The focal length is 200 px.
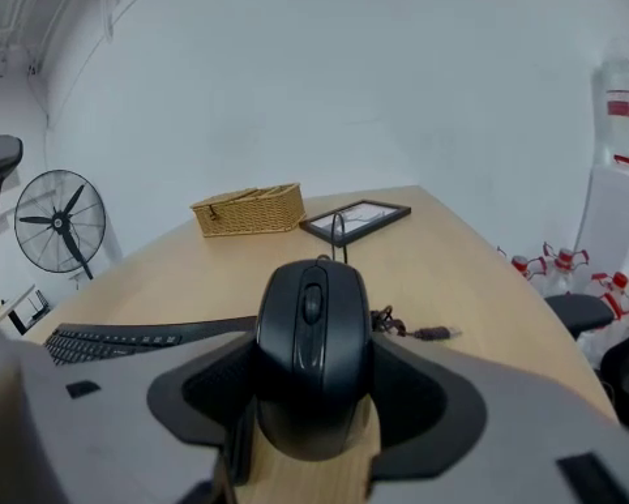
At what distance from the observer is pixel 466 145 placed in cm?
49.5

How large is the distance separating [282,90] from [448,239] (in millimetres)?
664

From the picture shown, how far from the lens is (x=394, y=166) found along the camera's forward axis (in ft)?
1.931

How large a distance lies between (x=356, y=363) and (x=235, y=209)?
442mm

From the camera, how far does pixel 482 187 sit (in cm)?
54.2

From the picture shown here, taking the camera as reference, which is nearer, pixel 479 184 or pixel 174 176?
pixel 479 184

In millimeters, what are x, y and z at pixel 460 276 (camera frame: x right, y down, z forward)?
(177, 32, 209)

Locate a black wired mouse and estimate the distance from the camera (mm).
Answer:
[312,347], 89 mm

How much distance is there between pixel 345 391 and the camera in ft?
0.277

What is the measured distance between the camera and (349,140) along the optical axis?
1.906 feet

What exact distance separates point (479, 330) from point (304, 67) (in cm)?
77.2

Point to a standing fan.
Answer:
[60, 226]

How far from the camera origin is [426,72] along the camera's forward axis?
0.417 m

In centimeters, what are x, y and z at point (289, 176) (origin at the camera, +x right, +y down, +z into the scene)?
(-9.3, -27.5, 68.6)

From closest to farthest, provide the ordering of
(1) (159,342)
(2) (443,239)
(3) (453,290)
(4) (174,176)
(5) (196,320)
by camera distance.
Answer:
(1) (159,342)
(3) (453,290)
(5) (196,320)
(2) (443,239)
(4) (174,176)

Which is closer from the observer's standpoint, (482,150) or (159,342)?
(159,342)

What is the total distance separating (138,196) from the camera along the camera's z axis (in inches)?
36.06

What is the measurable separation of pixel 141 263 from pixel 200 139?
1.793ft

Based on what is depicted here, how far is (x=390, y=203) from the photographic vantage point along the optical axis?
1.573ft
